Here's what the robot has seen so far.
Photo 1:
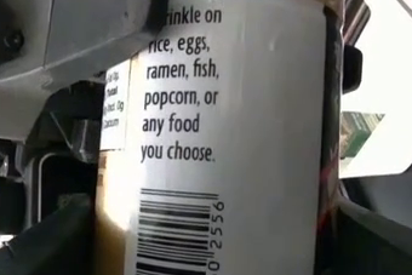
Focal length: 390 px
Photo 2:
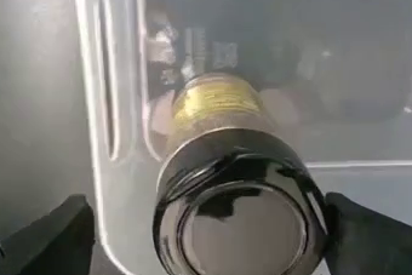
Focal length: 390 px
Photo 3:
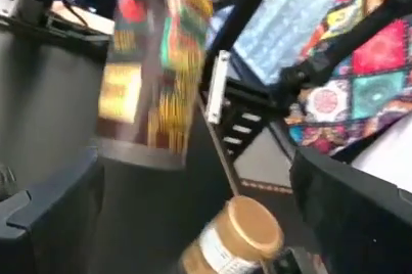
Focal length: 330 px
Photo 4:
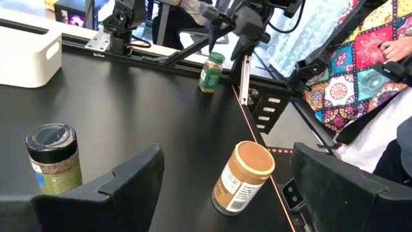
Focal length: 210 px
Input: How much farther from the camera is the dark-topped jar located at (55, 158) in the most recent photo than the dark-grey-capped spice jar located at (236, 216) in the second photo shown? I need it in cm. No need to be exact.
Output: 12 centimetres
